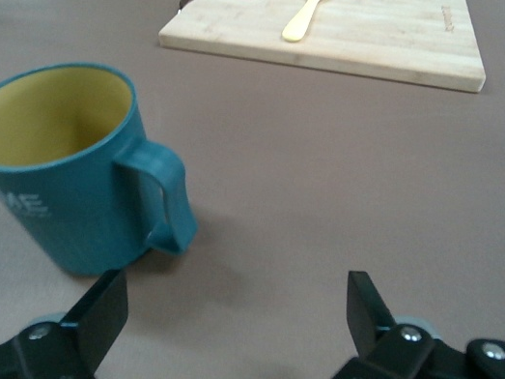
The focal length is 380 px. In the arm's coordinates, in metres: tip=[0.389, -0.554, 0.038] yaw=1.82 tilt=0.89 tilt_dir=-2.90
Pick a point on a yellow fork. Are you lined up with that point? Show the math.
Yellow fork: at (304, 11)
Where the gripper would land, going straight down: (241, 333)
Gap right in the picture ≈ 0.063 m
Gap up in the picture ≈ 0.340 m
Picture right, in the arm's axes = (cos(yaw), sin(yaw)) = (cos(1.82), sin(1.82)) = (-0.247, 0.969)
Picture up, in the arm's axes = (-sin(yaw), cos(yaw)) = (-0.969, -0.247)
Move = gap right · picture right + gap up · picture up = 0.063 · (-0.247, 0.969) + 0.340 · (-0.969, -0.247) = (-0.345, -0.023) m
New position = tip + move = (0.389, -0.554) + (-0.345, -0.023) = (0.044, -0.577) m
Length of the move = √((-0.345)² + (-0.023)²) = 0.346 m
Lined up (within 0.02 m)? 0.346 ≥ 0.02, so no
